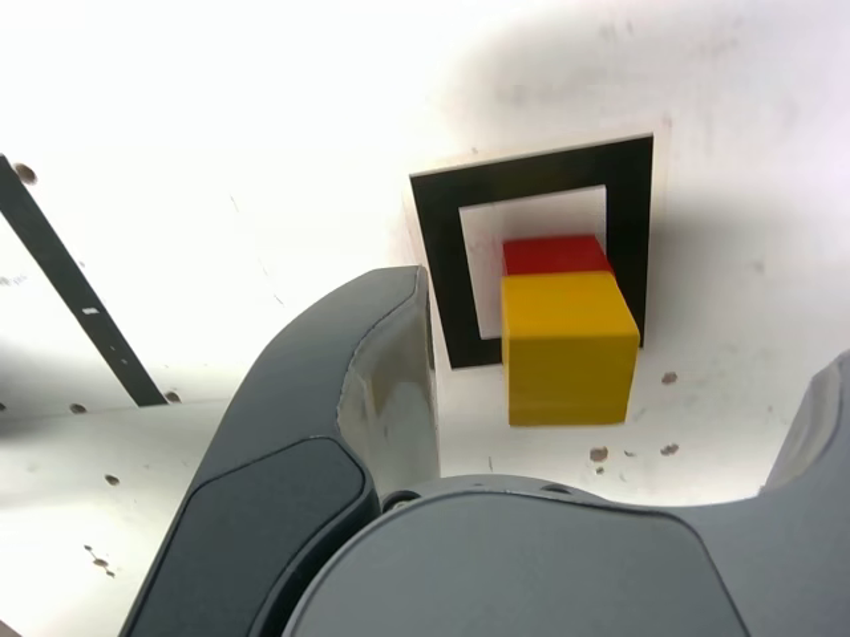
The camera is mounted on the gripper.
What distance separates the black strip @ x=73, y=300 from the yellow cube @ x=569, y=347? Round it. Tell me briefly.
About 10 inches.
